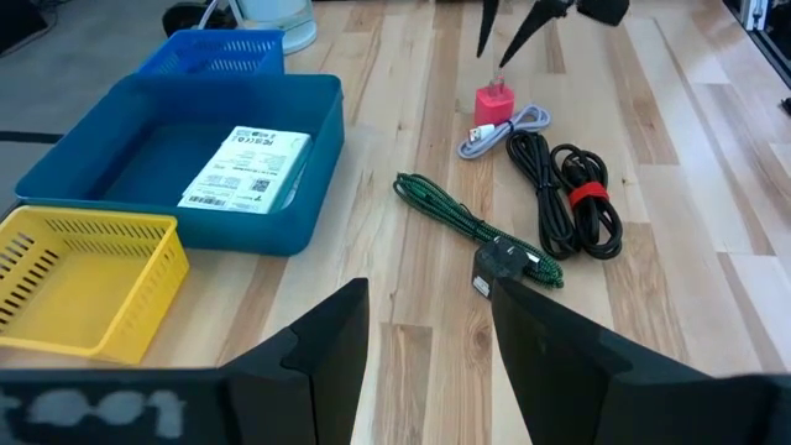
pointing line of jaws within 0.05 m of the small black power adapter at pixel (x=503, y=260)
(a) Yes
(b) No

(b) No

Left or right of the gripper: the red plug?
(a) right
(b) left

(a) right

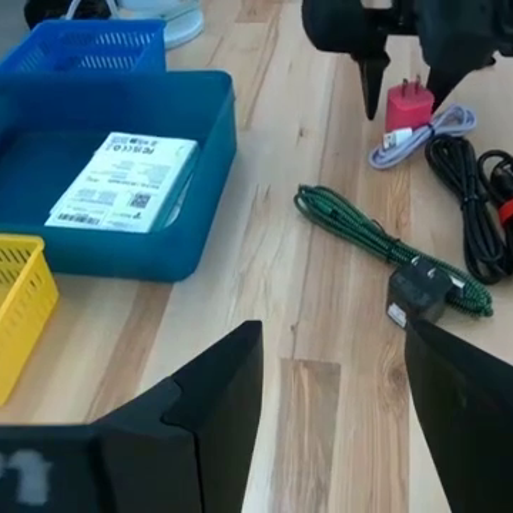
pointing line of jaws within 0.045 m of the red plug
(a) Yes
(b) No

(b) No

Left or right of the gripper: the small black power adapter at pixel (x=422, y=284)?
(a) left
(b) right

(b) right

